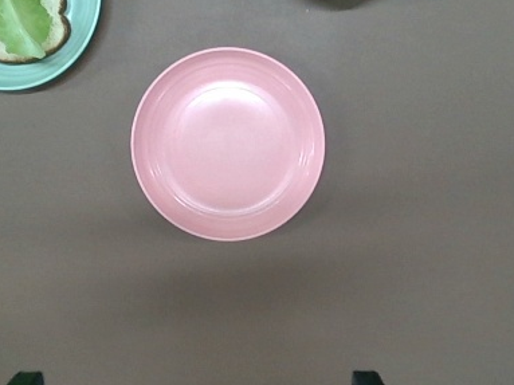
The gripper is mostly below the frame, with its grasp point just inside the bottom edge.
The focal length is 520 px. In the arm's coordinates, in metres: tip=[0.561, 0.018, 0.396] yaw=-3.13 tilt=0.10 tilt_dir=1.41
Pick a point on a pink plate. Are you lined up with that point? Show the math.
Pink plate: at (226, 144)
Where the gripper would land: (229, 174)
Gap right in the picture ≈ -0.003 m
Gap up in the picture ≈ 0.033 m
Picture right, in the arm's axes = (cos(yaw), sin(yaw)) = (cos(-3.13), sin(-3.13)) = (-1.000, -0.012)
Picture up, in the arm's axes = (-sin(yaw), cos(yaw)) = (0.012, -1.000)
Move = gap right × picture right + gap up × picture up = -0.003 × (-1.000, -0.012) + 0.033 × (0.012, -1.000) = (0.003, -0.033) m
Target = tip + move = (0.561, 0.018) + (0.003, -0.033) = (0.564, -0.015) m
Distance to move = √(0.003² + (-0.033)²) = 0.033 m
Lined up (within 0.02 m)? 0.033 ≥ 0.02, so no
